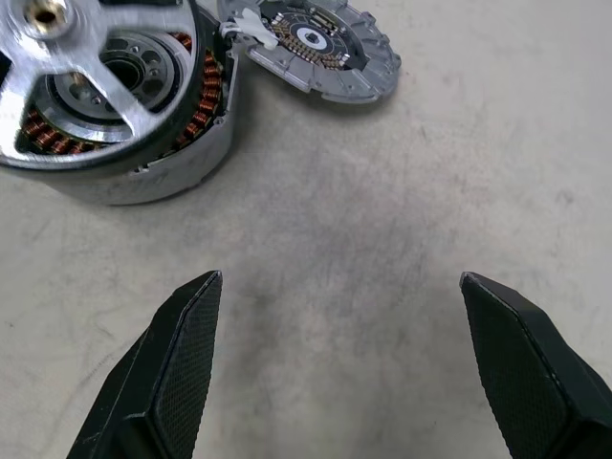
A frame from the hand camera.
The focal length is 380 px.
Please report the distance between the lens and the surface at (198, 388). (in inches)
3.1 in
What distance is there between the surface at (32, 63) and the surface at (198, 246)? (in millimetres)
74 mm
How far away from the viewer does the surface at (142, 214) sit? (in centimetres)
14.1 cm
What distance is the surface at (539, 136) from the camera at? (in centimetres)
20.3 cm
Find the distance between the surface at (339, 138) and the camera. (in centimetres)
17.4 cm
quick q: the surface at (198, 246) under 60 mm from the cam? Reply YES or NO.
NO
